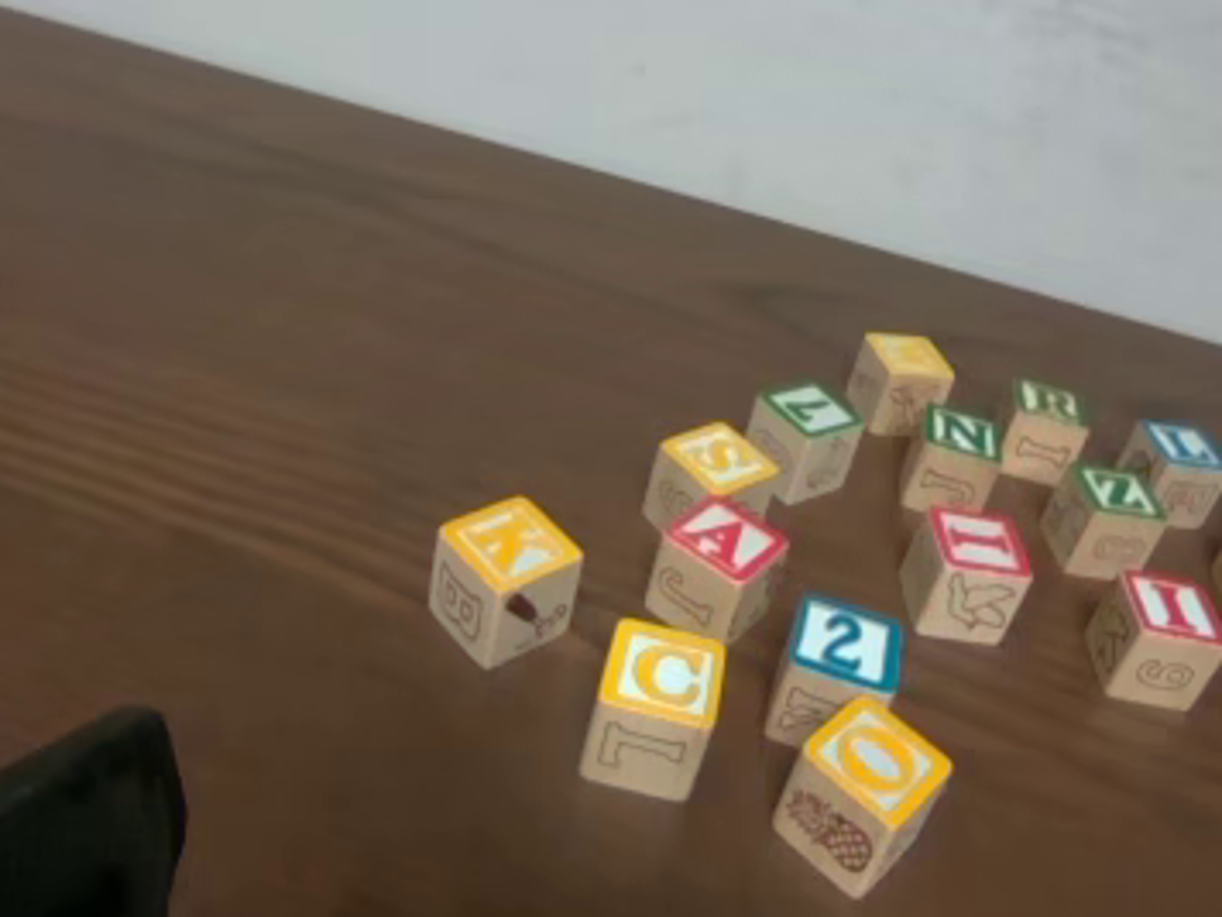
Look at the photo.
To slide the small pale wooden cube near column 1155, row 633 to the horizontal centre of the photo, which way should it move, right or left?
(A) right
(B) left
B
If the aim is to nudge the small pale wooden cube near column 1155, row 633 so it ends up further from the block near column 863, row 788, should the gripper contact the small pale wooden cube near column 1155, row 633 on its left or right side from the camera's perspective?
(A) right
(B) left
B
If this photo were flipped upside down, would the block near column 863, row 788 appear below the small pale wooden cube near column 1155, row 633?
(A) yes
(B) no
B
